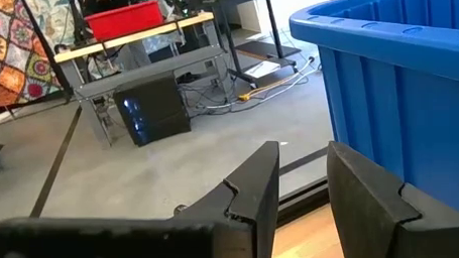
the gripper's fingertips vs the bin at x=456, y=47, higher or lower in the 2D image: lower
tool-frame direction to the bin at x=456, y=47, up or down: up
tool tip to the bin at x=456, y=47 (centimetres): 6.8
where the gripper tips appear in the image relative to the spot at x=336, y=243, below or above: above
